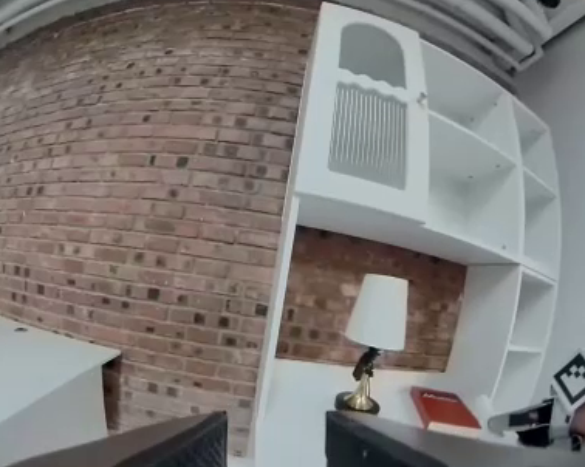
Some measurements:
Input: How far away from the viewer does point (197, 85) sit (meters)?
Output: 0.854
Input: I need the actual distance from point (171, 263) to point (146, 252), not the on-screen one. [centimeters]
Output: 10.1
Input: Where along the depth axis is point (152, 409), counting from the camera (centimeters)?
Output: 62.0
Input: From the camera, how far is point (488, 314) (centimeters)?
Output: 62.9
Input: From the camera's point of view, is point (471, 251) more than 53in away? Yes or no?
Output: no
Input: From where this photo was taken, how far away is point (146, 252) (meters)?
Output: 0.723
